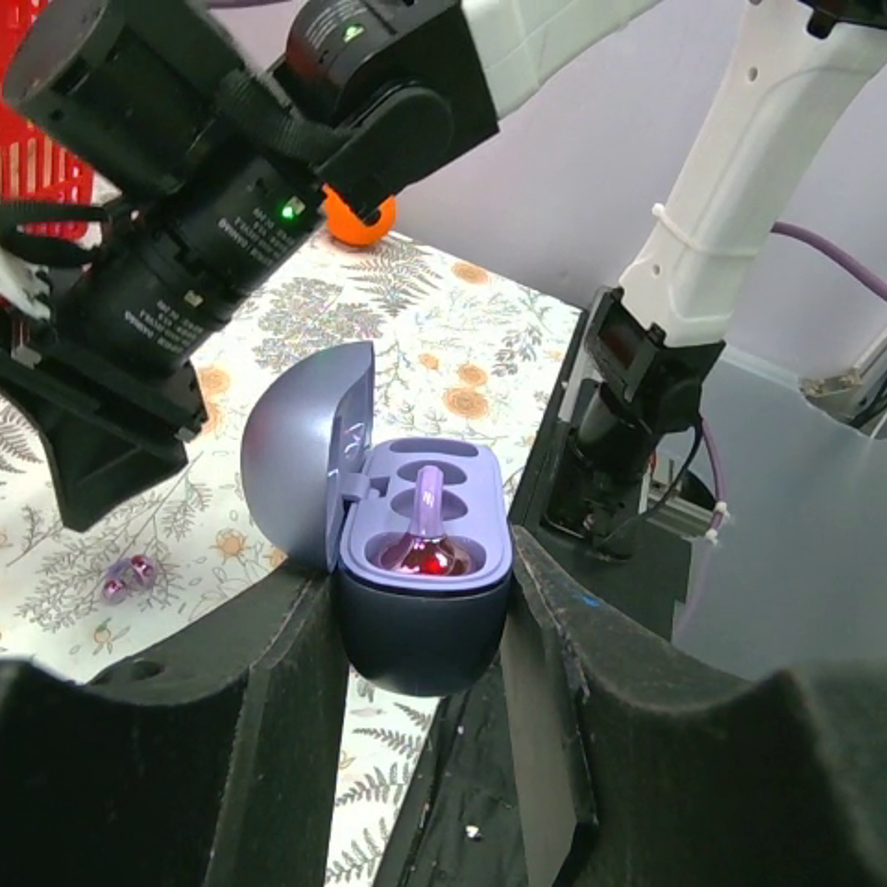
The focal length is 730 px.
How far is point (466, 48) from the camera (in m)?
0.268
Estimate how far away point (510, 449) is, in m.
0.576
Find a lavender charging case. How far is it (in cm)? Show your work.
Position in the image: (329, 498)
Edge pixels: (292, 367), (491, 660)
Size in pixels = √((491 − 292)² + (660 − 367)²) = 354 px
Real size ≈ 5.5 cm
Distance from the camera = focal length × real size / size in pixels = 730 × 5.5 / 354 = 11.3 cm
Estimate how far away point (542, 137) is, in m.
0.729
